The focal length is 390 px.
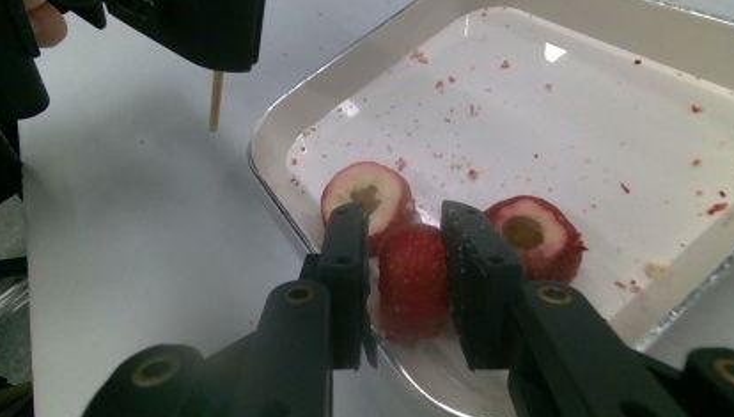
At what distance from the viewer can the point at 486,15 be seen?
0.600 ft

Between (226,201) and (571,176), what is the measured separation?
0.453 ft

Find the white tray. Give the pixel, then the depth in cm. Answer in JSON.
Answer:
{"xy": [286, 112], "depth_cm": 16.9}

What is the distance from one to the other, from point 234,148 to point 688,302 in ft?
0.587

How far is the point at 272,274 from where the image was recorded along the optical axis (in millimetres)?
145

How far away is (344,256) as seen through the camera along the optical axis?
74 mm

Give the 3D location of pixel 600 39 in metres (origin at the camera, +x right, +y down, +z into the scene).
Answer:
(0.094, -0.068, 0.154)

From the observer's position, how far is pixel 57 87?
0.277 meters

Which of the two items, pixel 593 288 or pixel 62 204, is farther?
pixel 62 204

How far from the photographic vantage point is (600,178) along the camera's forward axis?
12.4cm

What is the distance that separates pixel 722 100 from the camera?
0.413 feet

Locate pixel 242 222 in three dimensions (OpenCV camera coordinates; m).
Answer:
(-0.052, 0.006, 0.162)

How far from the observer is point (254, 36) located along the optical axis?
0.305 feet

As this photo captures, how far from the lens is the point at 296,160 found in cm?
16.9

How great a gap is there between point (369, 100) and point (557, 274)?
0.112m

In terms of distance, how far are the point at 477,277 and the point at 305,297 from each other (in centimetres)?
3.1

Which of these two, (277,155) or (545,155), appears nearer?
(545,155)

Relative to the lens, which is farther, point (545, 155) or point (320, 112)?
point (320, 112)
